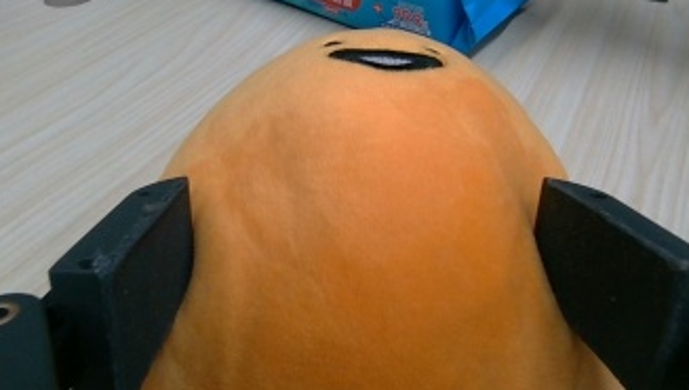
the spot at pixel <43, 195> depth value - 22.1 cm.
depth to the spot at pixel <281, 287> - 8.1 cm.
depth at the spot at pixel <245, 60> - 30.4 cm.
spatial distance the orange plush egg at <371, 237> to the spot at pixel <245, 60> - 25.6 cm.
